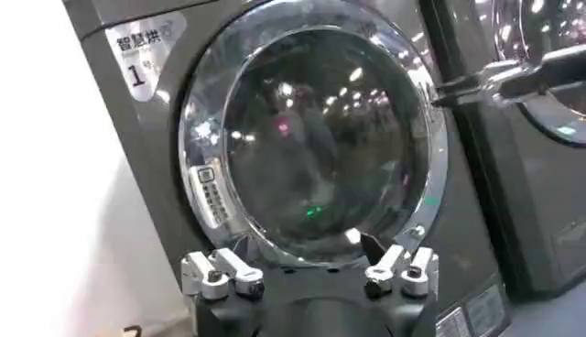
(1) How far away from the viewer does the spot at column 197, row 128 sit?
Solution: 49.3 centimeters
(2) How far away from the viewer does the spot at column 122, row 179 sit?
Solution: 110.4 centimeters
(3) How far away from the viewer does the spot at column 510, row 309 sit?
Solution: 66.5 centimeters
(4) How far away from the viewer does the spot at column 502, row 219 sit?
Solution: 67.2 centimeters
